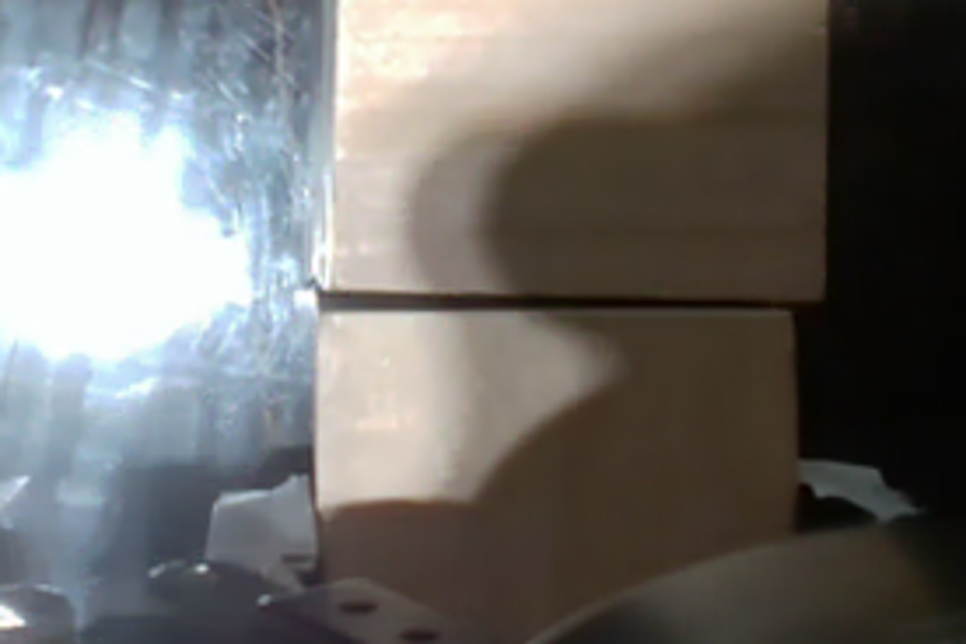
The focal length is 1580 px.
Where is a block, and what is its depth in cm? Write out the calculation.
Pixel: (575, 29)
Opposite edges: (331, 56), (828, 67)
Size in pixels = √((828 - 331)² + (67 - 56)²) = 497 px
Real size ≈ 6.1 cm
Depth = focal length · real size / size in pixels = 1580 · 6.1 / 497 = 19.4 cm
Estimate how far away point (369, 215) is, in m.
0.194
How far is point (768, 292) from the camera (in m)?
0.192
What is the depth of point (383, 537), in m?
0.187
